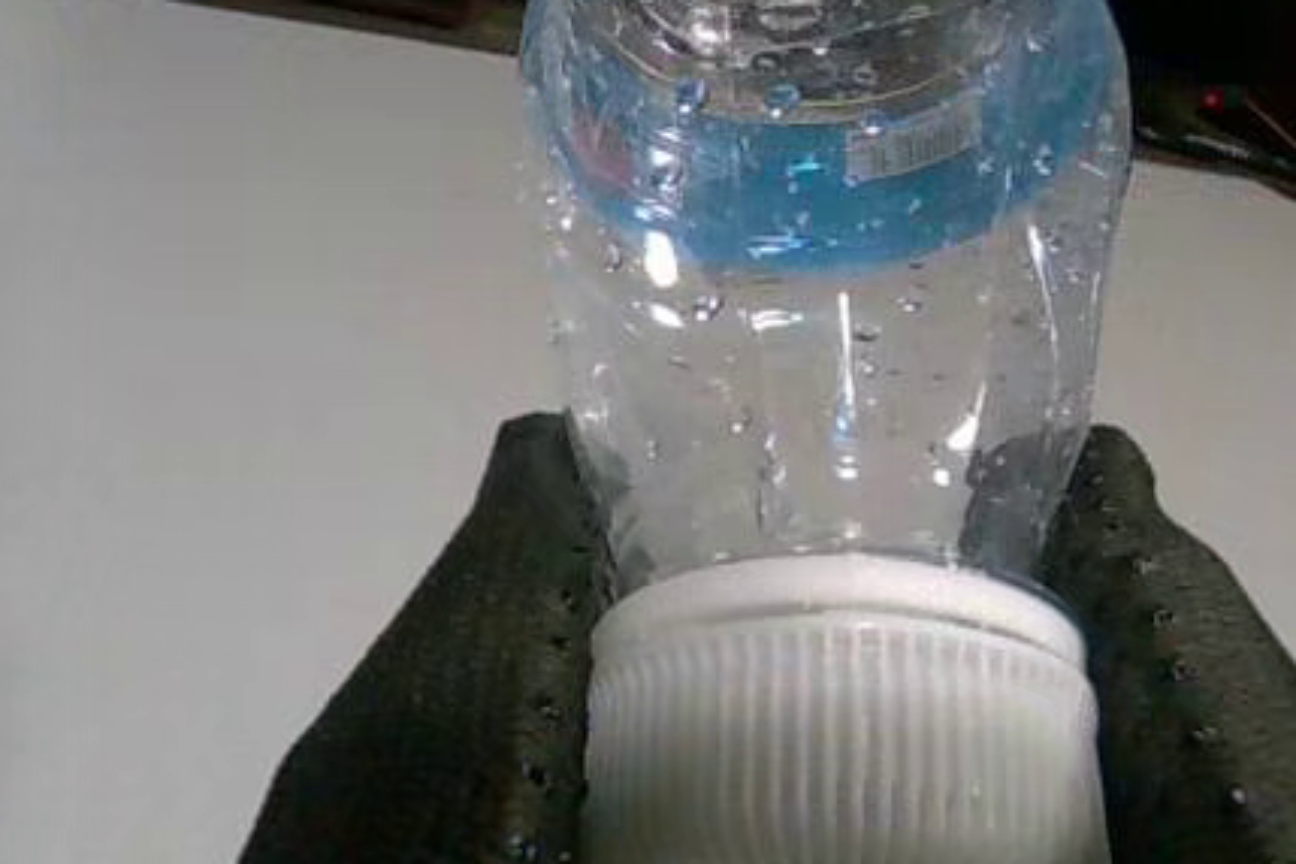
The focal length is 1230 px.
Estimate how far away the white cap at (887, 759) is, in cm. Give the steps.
True size: about 2.8 cm
Edge pixels: (587, 759), (1098, 759)
Apparent size = 1098 - 587 = 511 px
Depth = focal length * true size / apparent size = 1230 * 2.8 / 511 = 6.7 cm
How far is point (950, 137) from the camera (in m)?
0.09
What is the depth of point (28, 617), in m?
0.22
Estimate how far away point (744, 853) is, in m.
0.06
